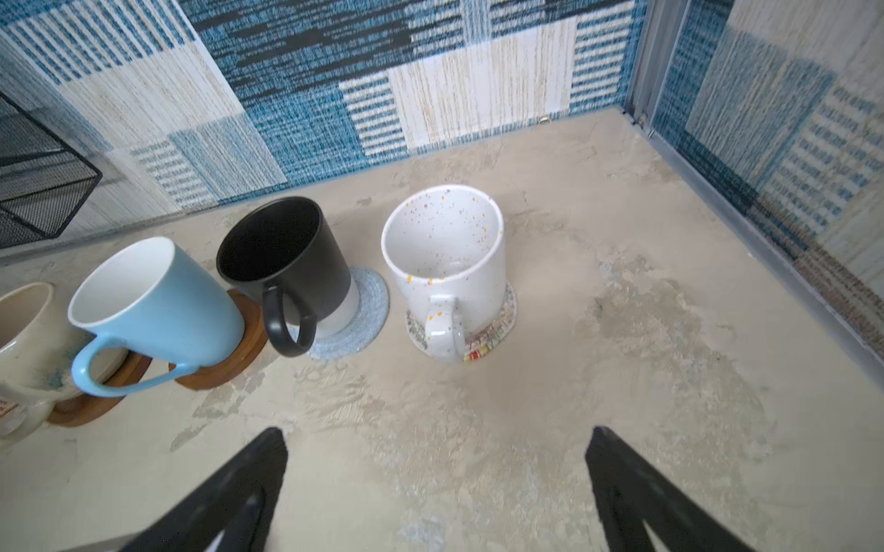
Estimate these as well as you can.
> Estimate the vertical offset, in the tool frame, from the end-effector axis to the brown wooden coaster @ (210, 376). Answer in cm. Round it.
13 down
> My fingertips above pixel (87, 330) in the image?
No
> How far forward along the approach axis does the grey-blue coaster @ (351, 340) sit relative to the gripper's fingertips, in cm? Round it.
18
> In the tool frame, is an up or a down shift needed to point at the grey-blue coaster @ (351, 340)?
down
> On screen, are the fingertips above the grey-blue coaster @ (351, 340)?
No
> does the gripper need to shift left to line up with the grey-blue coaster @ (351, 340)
Yes
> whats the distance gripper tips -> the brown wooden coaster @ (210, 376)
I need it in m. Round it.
0.31
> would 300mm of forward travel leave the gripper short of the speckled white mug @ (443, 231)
No
